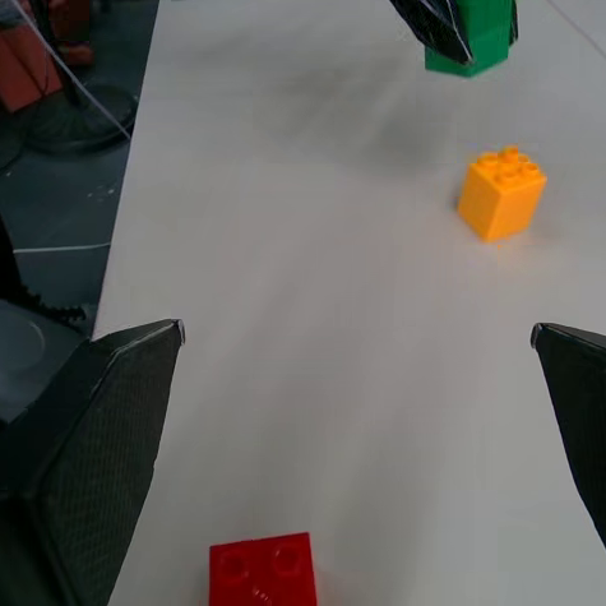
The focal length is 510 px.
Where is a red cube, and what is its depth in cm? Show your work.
Location: (264, 574)
Edge pixels: (209, 572), (313, 572)
Size in the image = 313 − 209 = 104 px
True size ≈ 3.0 cm
Distance from the camera = focal length × true size ÷ size in the image = 510 × 3.0 ÷ 104 = 14.7 cm
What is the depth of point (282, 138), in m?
0.347
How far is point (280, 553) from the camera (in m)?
0.148
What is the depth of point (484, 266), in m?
0.271
